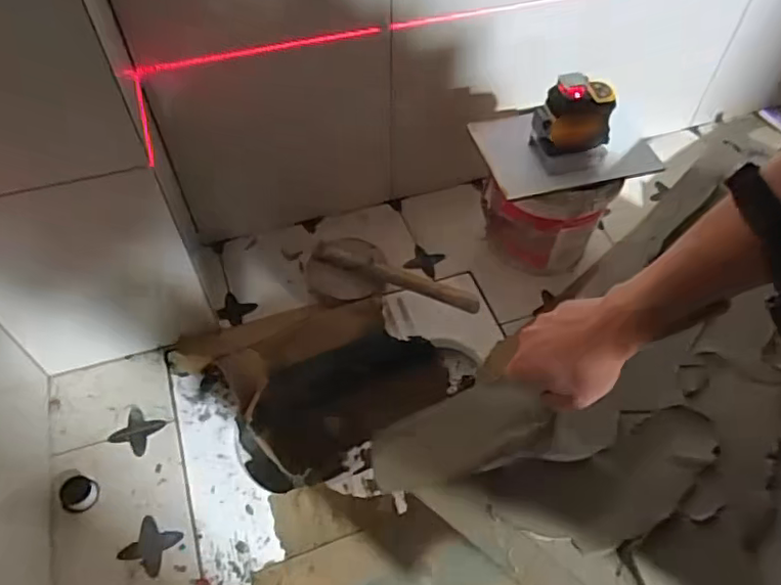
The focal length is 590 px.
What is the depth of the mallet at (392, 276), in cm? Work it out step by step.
Opposite edges: (317, 243), (479, 307)
Real size ≈ 32.9 cm
Apparent size = √((479 − 317)² + (307 − 243)²) = 174 px
Depth = focal length × real size ÷ apparent size = 590 × 32.9 ÷ 174 = 111.6 cm
